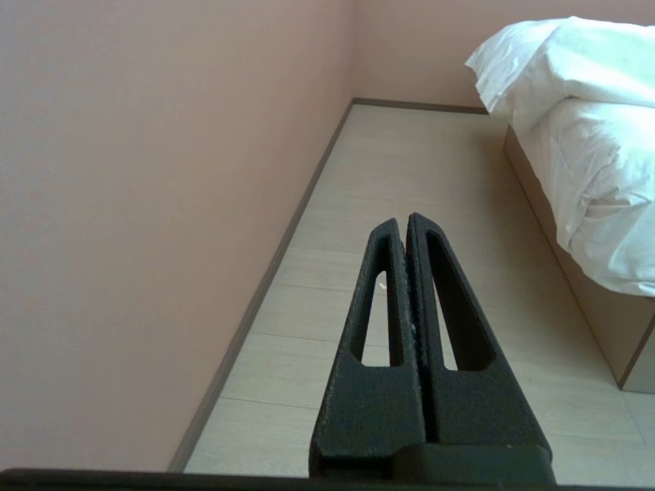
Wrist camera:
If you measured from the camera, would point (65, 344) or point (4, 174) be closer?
point (4, 174)
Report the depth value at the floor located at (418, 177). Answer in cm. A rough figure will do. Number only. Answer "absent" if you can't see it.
189
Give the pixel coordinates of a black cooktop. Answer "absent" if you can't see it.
absent
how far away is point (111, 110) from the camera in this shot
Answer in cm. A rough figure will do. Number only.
53
